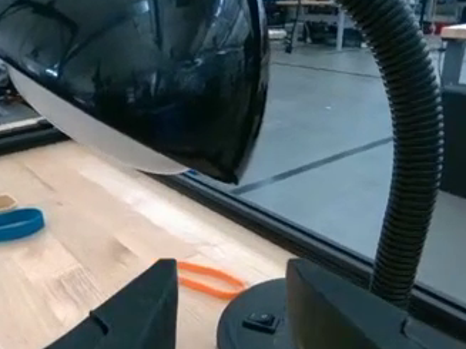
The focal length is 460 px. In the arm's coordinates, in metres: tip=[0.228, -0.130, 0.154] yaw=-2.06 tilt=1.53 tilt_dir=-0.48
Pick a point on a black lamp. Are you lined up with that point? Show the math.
Black lamp: at (120, 19)
Where the gripper would land, going straight down: below the image
Offset right in the image ≈ -0.031 m
Offset up in the image ≈ 0.082 m
Image right, in the arm's axes = (cos(yaw), sin(yaw)) = (cos(-2.06), sin(-2.06)) = (-0.470, -0.883)
Image up, in the arm's axes = (-sin(yaw), cos(yaw)) = (0.883, -0.470)
Move = offset right · image right + offset up · image up = -0.031 · (-0.470, -0.883) + 0.082 · (0.883, -0.470) = (0.087, -0.011) m
New position = tip + move = (0.228, -0.130) + (0.087, -0.011) = (0.315, -0.141) m
Length of the move = √(0.087² + (-0.011)²) = 0.088 m
Lined up (within 0.02 m)? 0.088 ≥ 0.02, so no
